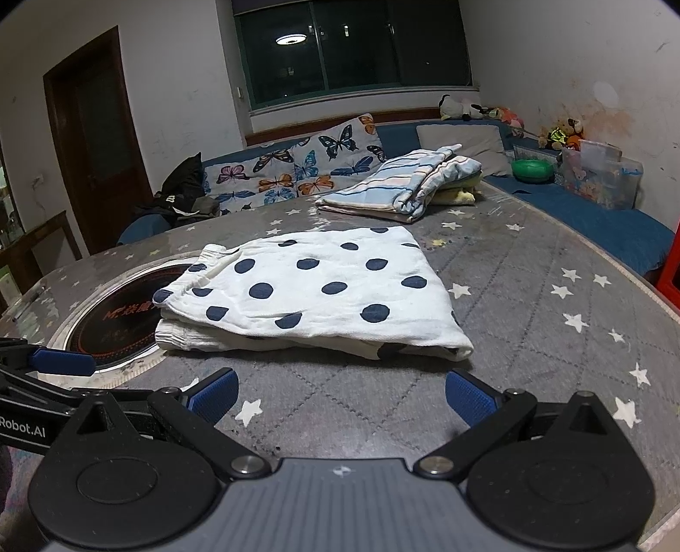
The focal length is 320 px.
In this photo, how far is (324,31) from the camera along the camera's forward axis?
2201mm

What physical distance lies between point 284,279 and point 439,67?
3.031 metres

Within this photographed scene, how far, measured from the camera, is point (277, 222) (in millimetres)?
532

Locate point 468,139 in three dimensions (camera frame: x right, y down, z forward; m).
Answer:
(0.837, -0.907, 1.851)

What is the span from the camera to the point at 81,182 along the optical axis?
6.616 ft

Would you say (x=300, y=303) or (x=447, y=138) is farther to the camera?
(x=447, y=138)

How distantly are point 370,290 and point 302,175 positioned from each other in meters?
1.769

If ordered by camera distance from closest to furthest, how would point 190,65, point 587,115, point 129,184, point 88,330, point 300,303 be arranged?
point 300,303 < point 88,330 < point 587,115 < point 190,65 < point 129,184

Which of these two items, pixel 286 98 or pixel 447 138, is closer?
pixel 447 138

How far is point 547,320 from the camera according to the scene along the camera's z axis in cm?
21.8

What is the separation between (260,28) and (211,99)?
101.3 centimetres

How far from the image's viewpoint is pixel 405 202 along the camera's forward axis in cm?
42.6

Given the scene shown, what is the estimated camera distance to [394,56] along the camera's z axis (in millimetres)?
2354

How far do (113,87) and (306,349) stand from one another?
2810 millimetres

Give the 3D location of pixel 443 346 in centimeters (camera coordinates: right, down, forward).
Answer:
(6.4, 4.3, 19.0)

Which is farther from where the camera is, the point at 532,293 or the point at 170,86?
the point at 170,86

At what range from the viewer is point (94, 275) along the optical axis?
20.34 inches

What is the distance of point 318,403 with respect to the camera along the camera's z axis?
0.194m

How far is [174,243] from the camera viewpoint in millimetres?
559

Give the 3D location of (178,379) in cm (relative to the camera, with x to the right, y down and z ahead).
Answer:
(-13.3, 8.3, 23.1)

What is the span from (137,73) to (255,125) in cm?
111.5

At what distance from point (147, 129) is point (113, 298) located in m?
2.100

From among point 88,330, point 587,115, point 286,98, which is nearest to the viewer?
point 88,330
